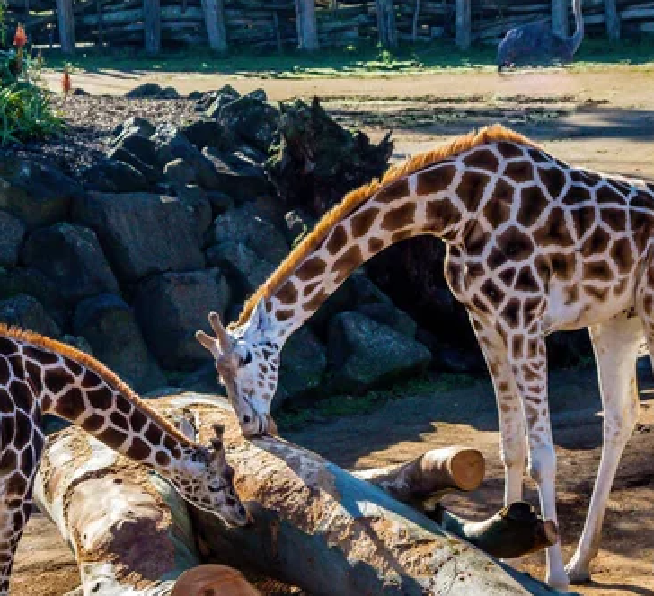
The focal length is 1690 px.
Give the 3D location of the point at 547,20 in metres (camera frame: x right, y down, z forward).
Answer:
(3.55, -4.48, 27.40)

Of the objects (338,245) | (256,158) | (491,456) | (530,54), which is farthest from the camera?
(530,54)

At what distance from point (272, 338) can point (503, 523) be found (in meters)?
1.69

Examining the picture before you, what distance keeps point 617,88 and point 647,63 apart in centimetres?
228

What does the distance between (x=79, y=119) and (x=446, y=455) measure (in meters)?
8.24

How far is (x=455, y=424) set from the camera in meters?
11.7

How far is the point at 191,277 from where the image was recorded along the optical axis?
1285 cm

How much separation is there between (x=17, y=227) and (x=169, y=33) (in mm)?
17978

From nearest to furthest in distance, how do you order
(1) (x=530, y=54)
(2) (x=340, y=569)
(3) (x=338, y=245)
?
(2) (x=340, y=569) < (3) (x=338, y=245) < (1) (x=530, y=54)

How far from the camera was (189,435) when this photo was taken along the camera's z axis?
7.50 meters

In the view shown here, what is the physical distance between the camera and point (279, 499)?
7.56 m

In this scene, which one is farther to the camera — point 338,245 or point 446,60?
point 446,60

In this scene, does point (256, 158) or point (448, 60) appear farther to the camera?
point (448, 60)

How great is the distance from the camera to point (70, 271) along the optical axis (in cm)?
1255

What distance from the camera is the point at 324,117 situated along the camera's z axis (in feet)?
45.1

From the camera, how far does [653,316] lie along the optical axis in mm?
8710

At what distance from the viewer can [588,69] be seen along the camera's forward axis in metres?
24.5

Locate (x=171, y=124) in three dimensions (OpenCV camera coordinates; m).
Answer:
(-1.37, -1.53, 14.95)

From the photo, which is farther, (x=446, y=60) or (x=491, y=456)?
(x=446, y=60)

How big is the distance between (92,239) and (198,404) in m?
3.86

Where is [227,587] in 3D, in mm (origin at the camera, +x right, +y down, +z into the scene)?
(-394, 1148, 6673)

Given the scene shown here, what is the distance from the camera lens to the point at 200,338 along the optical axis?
27.2 ft

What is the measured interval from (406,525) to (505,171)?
210 cm
